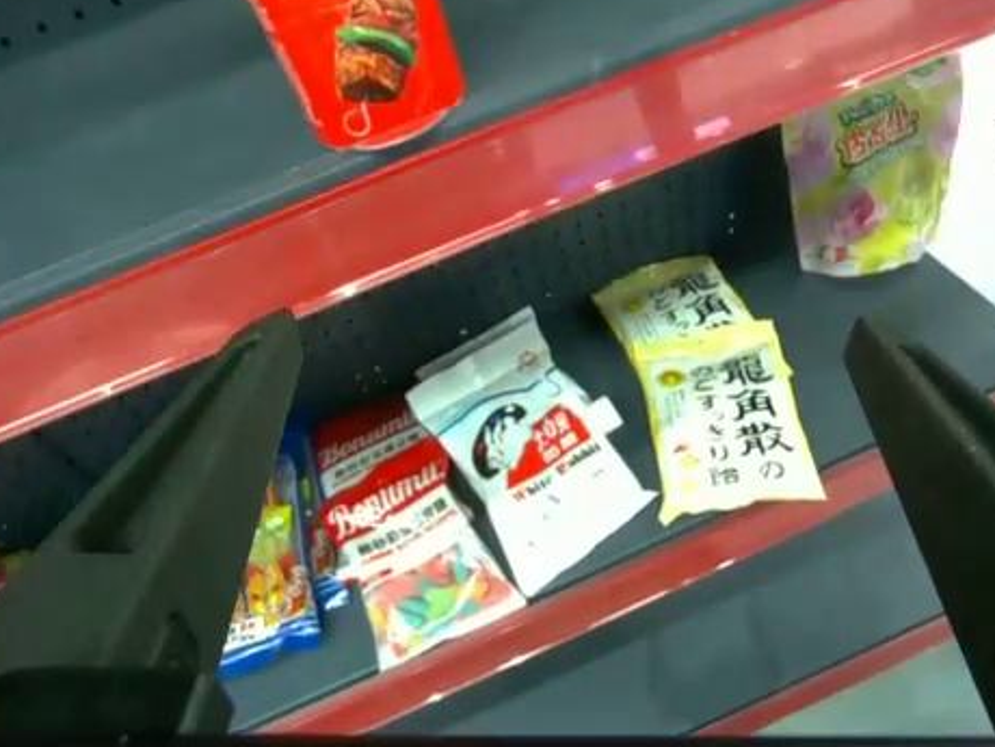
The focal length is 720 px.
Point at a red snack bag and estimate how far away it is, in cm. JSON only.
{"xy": [355, 22], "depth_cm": 24.2}
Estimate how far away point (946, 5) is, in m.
0.296
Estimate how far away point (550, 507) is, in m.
0.608
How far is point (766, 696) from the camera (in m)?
0.883
